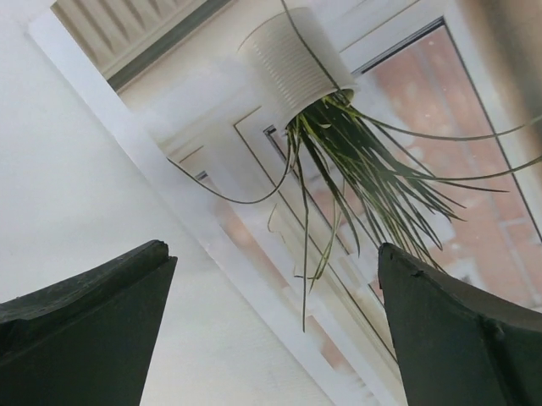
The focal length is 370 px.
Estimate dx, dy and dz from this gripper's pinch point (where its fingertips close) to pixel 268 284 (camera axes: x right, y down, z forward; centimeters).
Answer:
(-0.2, 3.3, 8.1)

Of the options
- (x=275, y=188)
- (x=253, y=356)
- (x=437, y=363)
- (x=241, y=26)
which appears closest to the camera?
(x=437, y=363)

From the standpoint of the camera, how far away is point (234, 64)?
187mm

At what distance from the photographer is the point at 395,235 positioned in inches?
8.44

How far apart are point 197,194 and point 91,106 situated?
2.83 inches

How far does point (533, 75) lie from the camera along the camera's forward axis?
18.3 centimetres

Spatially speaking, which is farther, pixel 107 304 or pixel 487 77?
pixel 487 77

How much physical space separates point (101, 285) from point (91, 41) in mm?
143

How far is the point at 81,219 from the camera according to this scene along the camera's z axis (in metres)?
0.220

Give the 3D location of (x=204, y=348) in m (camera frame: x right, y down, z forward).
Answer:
(-0.045, 0.100, 0.251)

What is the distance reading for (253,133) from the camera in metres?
0.198

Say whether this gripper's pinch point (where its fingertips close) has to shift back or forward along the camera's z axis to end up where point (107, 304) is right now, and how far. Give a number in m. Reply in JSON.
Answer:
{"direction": "back", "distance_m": 0.051}

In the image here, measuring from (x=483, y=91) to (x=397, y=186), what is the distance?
0.065 meters

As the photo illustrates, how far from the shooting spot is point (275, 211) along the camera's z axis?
213 millimetres

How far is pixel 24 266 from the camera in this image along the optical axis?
9.16 inches

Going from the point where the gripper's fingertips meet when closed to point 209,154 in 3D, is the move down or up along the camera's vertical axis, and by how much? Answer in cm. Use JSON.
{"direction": "up", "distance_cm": 4.5}

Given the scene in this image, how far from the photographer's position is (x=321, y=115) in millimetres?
193

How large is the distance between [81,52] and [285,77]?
0.103m

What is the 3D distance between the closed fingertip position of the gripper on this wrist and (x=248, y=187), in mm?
67

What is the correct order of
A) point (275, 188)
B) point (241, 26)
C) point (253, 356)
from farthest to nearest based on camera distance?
point (253, 356)
point (275, 188)
point (241, 26)

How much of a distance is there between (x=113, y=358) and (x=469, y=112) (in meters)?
0.194

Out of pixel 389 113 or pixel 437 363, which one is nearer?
pixel 437 363

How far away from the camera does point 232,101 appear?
0.633ft

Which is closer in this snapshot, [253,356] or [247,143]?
[247,143]

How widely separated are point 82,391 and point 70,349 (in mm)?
13

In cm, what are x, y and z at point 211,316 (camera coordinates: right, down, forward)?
(-3.9, 7.5, 24.1)

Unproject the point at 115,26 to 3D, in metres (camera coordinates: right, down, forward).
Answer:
(-0.076, -0.087, 0.182)
